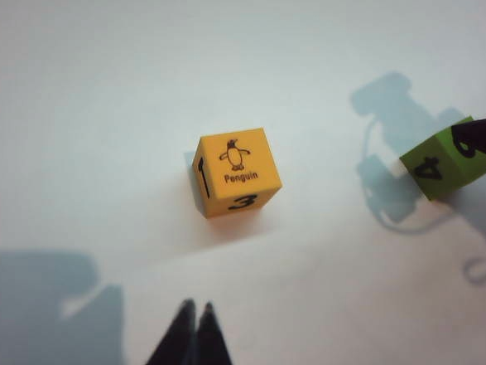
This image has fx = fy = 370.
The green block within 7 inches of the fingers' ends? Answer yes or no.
No.
